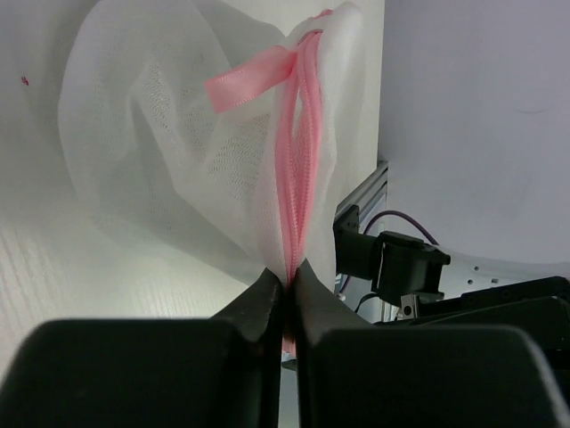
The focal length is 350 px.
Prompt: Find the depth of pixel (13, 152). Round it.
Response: 15 centimeters

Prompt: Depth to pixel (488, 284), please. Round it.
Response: 42 centimeters

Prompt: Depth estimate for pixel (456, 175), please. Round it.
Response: 68 centimeters

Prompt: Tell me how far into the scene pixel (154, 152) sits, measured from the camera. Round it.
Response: 21 centimeters

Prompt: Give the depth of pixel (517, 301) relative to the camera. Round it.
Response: 16 centimeters

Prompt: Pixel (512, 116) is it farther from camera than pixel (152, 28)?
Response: yes

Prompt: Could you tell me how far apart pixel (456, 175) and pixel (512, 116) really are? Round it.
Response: 14 centimeters

